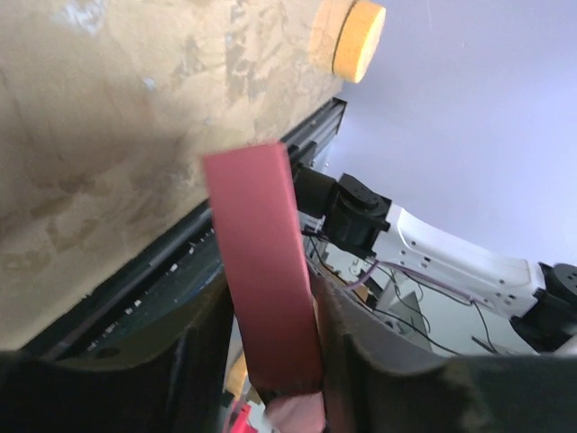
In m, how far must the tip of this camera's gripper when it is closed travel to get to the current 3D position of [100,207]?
0.100

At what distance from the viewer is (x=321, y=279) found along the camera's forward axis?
0.424ft

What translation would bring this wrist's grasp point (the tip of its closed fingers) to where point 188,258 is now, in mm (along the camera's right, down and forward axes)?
(-82, 9, 152)

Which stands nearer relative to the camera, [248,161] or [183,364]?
[183,364]

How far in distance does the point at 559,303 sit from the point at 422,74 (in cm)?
43.9

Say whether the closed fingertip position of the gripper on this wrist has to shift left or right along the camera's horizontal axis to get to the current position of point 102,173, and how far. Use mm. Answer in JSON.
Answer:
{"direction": "left", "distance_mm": 85}

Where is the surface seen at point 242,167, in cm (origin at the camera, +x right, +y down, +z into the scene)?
(-1.7, -1.7, 11.3)

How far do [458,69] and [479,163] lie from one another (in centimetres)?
18.4

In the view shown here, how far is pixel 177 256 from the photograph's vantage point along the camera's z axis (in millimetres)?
285

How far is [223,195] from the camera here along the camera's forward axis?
0.114 meters

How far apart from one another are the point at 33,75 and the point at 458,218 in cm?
76.9

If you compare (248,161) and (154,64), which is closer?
(248,161)

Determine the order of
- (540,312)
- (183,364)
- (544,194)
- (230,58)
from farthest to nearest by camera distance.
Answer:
(544,194)
(540,312)
(230,58)
(183,364)

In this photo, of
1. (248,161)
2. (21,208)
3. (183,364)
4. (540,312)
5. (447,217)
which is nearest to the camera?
(183,364)

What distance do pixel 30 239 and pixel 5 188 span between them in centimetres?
2.8

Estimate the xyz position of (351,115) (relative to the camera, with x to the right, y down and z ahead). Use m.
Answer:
(0.117, -0.215, 0.722)

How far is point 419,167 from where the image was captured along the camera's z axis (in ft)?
2.385

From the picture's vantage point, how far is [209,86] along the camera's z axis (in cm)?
22.7

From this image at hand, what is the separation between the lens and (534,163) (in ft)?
2.111

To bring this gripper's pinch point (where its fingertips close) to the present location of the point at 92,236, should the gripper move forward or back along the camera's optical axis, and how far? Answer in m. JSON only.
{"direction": "forward", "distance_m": 0.033}

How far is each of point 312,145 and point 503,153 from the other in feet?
1.242

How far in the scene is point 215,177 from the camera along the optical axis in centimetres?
11.3

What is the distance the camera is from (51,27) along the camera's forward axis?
0.390 ft

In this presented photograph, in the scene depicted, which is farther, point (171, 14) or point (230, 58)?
point (230, 58)

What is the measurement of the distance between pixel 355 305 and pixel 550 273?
16.56 inches

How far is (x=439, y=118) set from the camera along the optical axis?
665 mm

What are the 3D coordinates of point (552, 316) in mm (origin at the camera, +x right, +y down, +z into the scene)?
(300, 113, 405)
